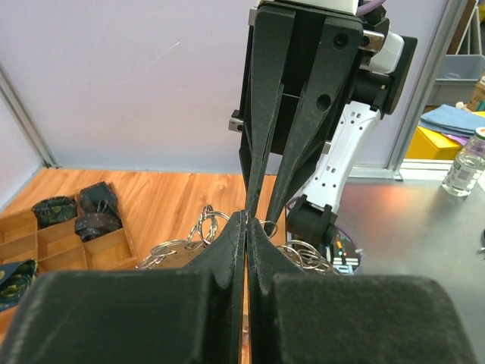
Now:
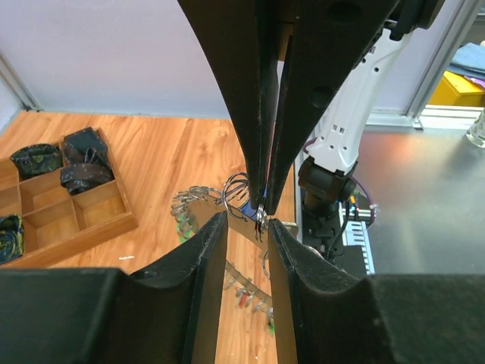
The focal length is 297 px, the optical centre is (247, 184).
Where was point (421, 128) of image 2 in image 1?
[401, 179]
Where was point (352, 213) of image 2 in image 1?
[339, 258]
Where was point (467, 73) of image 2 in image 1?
[444, 131]
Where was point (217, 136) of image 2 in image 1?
[216, 189]
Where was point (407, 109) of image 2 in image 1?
[387, 163]
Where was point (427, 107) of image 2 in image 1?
[404, 161]
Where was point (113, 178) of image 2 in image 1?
[121, 226]
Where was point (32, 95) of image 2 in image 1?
[53, 154]
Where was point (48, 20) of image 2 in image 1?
[75, 94]
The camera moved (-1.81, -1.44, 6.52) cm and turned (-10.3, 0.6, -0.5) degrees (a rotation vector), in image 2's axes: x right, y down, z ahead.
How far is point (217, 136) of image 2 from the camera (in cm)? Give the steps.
In image 1: (216, 189)
Lens distortion: small
With the camera's turn undone = (216, 189) rotated by (10.3, -0.6, 0.5) degrees = (213, 135)
Disparity in x = 213 - 217 = -4 px, too small to triangulate
Depth by eye ≈ 70.1 cm
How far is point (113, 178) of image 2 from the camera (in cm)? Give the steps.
In image 1: (121, 226)
Lens distortion: small
With the camera's turn undone = (121, 226) rotated by (10.3, -0.6, 0.5) degrees = (118, 171)
Disparity in y = 171 - 178 = -7 px, too small to triangulate
Depth by eye ≈ 57.2 cm
